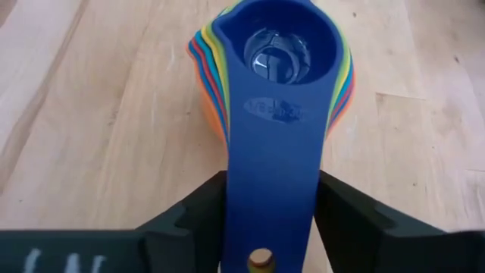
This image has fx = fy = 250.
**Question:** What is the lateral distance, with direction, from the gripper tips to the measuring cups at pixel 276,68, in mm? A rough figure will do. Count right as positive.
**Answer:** +4

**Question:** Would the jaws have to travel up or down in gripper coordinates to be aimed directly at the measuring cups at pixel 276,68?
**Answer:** up

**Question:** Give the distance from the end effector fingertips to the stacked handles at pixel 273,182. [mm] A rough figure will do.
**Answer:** 25

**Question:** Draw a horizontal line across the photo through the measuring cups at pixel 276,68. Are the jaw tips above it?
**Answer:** no

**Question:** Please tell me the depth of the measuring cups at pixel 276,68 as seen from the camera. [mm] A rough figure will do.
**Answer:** 106

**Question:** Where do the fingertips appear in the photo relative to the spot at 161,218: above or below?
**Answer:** above

